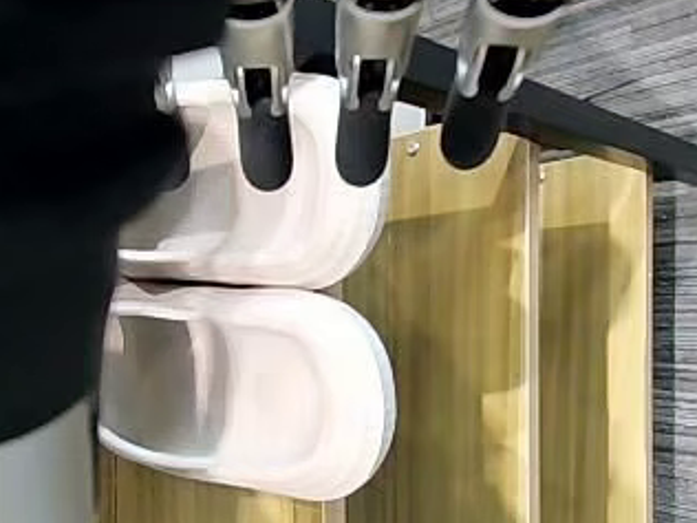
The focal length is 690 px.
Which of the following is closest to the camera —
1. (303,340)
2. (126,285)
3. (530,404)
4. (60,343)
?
(60,343)

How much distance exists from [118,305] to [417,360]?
0.224 m

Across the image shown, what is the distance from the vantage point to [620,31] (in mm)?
711

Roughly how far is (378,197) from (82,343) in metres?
0.220

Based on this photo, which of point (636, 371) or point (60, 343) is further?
point (636, 371)

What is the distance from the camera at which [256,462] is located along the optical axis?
303mm

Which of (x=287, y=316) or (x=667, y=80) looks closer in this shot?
(x=287, y=316)

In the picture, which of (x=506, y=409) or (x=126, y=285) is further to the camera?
(x=506, y=409)

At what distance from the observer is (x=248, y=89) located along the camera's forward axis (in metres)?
0.154

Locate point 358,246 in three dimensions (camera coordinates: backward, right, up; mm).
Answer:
(-276, 4, 5)

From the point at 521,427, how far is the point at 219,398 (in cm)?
20.4

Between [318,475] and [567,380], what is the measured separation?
387 mm

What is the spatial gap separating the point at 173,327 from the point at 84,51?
298 mm

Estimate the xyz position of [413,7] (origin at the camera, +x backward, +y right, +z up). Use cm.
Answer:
(-13.9, 1.2, 4.7)

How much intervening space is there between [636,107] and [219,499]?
0.537 m

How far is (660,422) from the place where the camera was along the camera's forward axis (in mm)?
670

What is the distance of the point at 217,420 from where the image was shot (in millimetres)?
330

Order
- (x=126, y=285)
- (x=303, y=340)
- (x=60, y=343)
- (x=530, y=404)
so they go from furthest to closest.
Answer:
(x=530, y=404), (x=126, y=285), (x=303, y=340), (x=60, y=343)

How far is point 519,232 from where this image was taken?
1.468ft

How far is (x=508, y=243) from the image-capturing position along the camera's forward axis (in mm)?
451

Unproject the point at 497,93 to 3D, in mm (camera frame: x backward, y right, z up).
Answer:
(-172, 34, 38)

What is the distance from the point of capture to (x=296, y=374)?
29.9 cm

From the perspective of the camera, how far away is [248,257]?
306 mm
